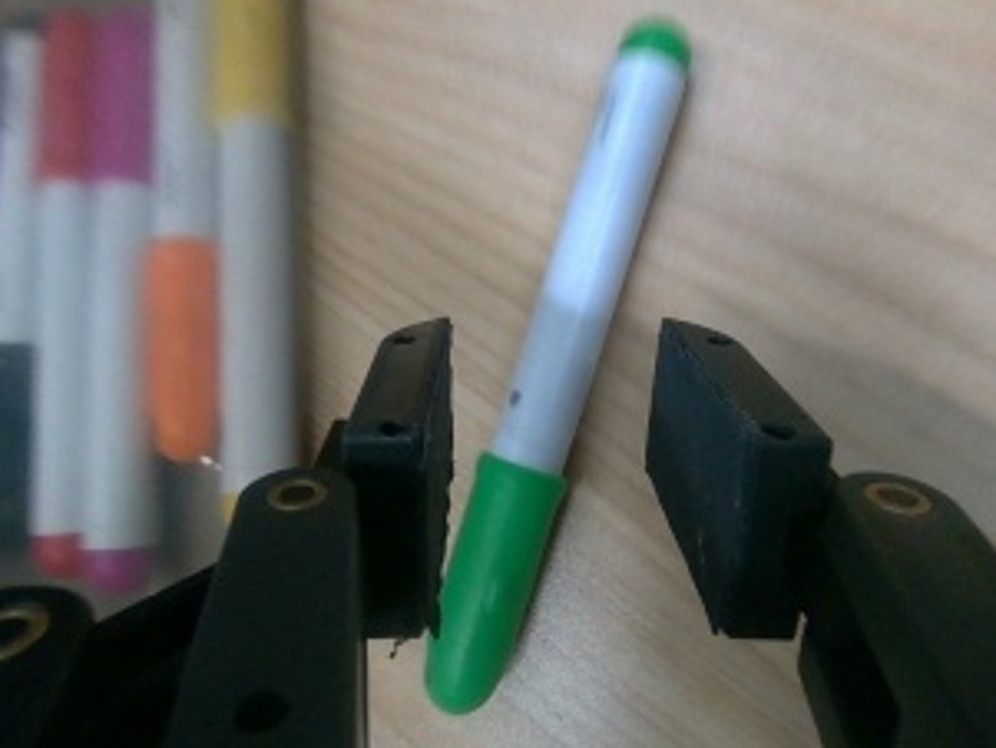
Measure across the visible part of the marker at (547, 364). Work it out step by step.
Real span ~ 1.3 cm
Opposite edges: (523, 357), (590, 377)
Span in pixels = sqrt((590 - 523)**2 + (377 - 357)**2) = 70 px
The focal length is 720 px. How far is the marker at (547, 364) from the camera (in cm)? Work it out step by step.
Depth = focal length * real span / span in pixels = 720 * 1.3 / 70 = 13.4 cm
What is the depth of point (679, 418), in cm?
9.3
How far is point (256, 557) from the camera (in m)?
0.063
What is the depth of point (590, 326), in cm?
13.5
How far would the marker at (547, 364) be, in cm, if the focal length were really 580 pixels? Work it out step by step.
Depth = focal length * real span / span in pixels = 580 * 1.3 / 70 = 10.8 cm
